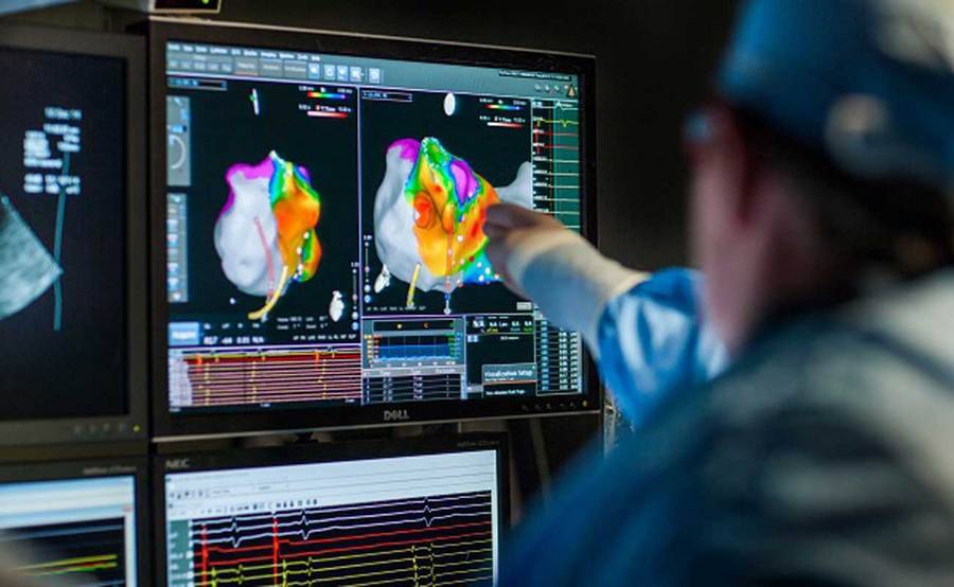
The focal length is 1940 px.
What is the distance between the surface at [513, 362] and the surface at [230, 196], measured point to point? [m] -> 0.35
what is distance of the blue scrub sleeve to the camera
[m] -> 1.70
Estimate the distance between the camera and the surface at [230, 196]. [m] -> 1.86
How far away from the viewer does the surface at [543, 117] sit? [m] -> 2.03
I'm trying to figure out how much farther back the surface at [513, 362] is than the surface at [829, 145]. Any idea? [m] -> 0.80
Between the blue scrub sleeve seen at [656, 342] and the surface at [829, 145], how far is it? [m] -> 0.51
